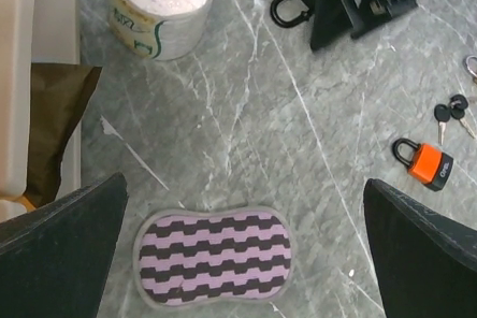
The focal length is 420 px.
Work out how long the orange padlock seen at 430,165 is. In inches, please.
Approximately 2.8 in.
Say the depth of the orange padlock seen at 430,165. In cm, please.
Approximately 49.2 cm.
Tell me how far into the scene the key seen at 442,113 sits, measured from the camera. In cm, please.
Approximately 54.0 cm.
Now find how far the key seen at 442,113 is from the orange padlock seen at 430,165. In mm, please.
Approximately 88 mm.
